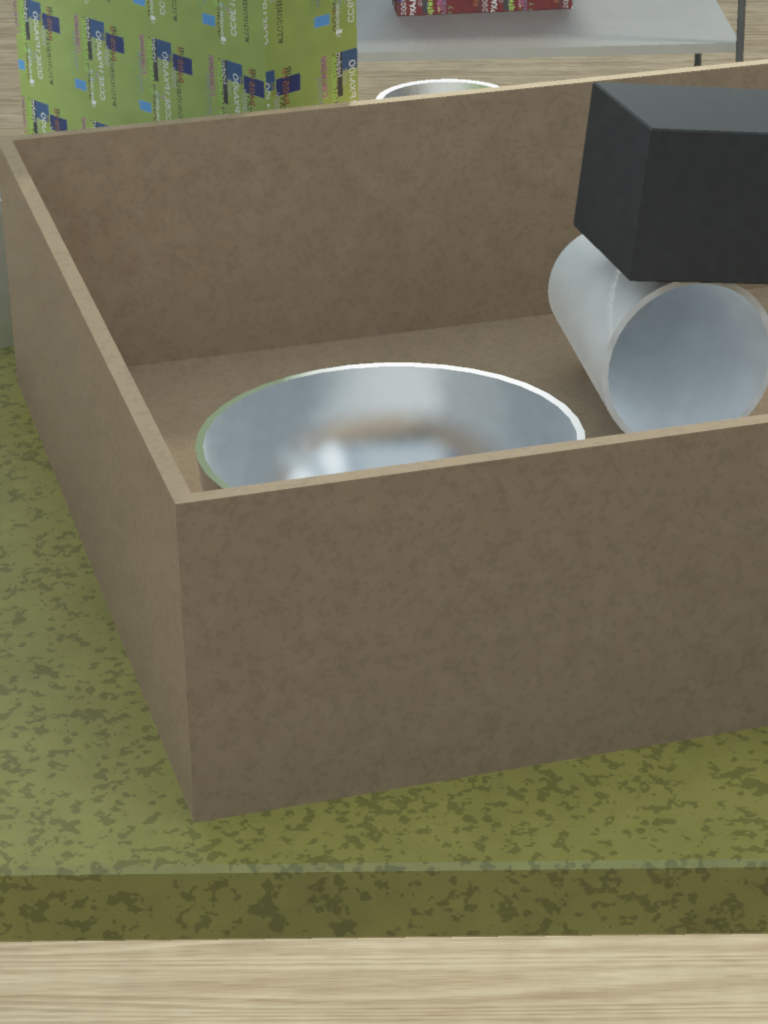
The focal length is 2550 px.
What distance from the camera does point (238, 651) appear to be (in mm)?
840

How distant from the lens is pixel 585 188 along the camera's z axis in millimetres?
1120

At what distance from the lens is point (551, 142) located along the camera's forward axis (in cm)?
122.7

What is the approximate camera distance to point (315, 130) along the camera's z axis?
119.2 centimetres

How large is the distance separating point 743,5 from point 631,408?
1.678m

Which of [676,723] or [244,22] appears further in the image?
[244,22]

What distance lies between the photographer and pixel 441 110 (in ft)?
3.953

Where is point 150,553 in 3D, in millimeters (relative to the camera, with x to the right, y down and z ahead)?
(-80, 14, 877)

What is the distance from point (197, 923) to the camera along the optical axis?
0.849 metres

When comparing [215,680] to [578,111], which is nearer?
[215,680]

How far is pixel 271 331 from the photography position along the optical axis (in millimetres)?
1229

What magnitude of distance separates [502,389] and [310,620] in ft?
0.703

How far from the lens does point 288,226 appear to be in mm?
1208

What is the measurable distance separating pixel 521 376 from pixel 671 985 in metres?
0.902

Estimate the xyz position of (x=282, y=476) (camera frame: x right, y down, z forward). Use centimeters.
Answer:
(-4.1, -1.4, 103.0)

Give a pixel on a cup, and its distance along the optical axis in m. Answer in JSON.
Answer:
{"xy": [663, 345], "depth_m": 1.180}

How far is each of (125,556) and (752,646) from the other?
23.0 centimetres

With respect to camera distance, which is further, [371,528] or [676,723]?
[676,723]
